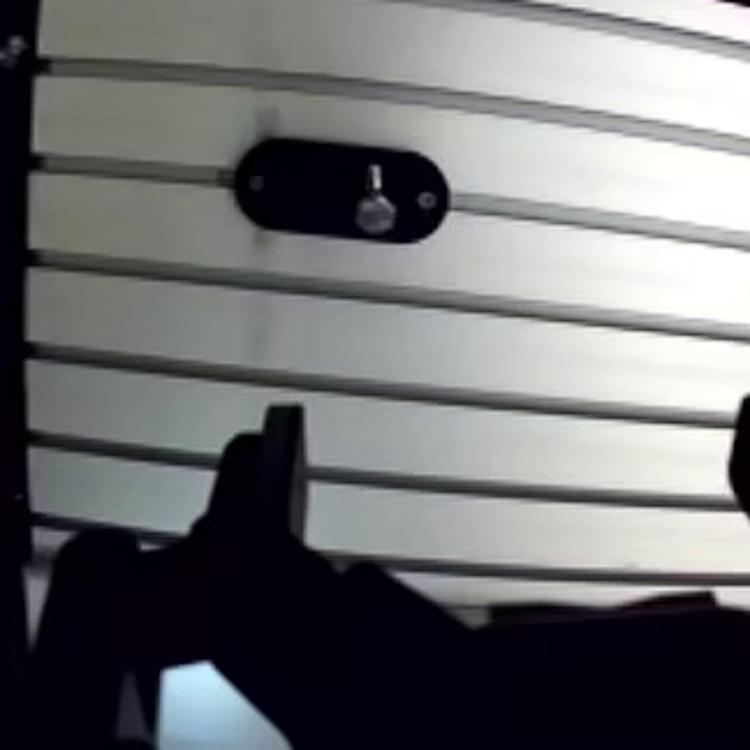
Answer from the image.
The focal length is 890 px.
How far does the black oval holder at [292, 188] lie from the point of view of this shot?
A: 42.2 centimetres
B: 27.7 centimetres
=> A
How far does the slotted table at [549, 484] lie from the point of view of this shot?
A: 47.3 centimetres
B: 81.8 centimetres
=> A
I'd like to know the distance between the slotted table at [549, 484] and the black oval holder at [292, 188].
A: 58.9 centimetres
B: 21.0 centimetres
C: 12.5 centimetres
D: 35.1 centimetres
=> B
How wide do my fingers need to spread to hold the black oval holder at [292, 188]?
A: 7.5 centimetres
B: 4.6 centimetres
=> B
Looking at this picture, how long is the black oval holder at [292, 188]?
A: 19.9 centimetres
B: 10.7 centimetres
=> B
